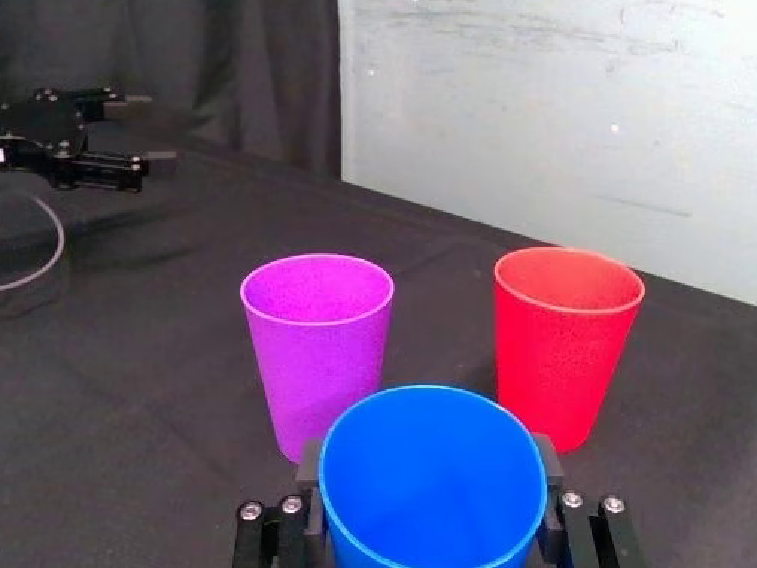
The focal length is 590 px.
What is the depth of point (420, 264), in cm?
45.7
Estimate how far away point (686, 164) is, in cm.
67.2
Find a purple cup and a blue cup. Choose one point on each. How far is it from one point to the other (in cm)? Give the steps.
Purple cup: at (318, 346), depth ≈ 22.2 cm
Blue cup: at (428, 486), depth ≈ 18.8 cm
Difference across the image ≈ 5.7 cm
Depth difference = 22.2 − 18.8 = 3.4 cm
Total distance = √(difference across the image² + depth difference²) = √(5.7² + 3.4²) = 6.6 cm
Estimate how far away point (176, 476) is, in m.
0.256
